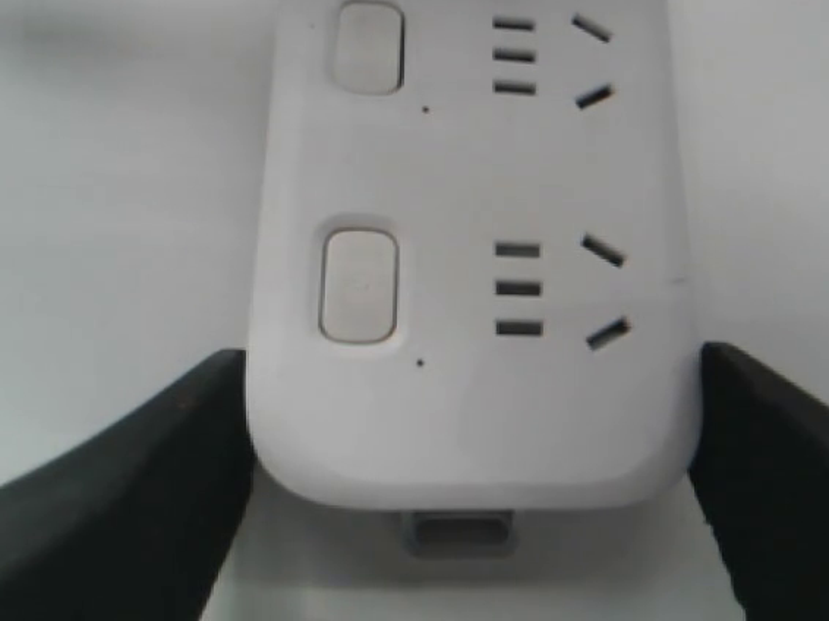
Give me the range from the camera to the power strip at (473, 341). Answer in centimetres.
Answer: Approx. 10.8 cm
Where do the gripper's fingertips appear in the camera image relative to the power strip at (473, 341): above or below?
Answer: Below
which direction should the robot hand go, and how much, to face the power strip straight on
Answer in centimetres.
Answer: 0.0 cm to the left / 1.9 cm up
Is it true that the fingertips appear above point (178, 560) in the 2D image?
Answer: Yes
